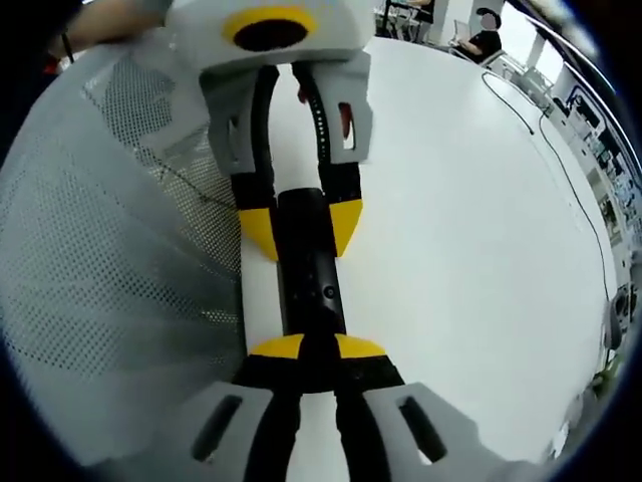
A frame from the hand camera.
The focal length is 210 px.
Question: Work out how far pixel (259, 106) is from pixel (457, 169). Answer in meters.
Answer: About 0.216 m

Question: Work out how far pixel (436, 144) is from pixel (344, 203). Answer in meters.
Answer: About 0.185 m

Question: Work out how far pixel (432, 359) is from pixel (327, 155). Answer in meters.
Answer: About 0.161 m

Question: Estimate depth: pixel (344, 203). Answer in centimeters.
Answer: About 11.8 cm

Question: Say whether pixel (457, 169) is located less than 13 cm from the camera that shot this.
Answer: No

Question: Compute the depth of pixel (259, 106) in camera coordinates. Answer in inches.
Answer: About 3.6 in

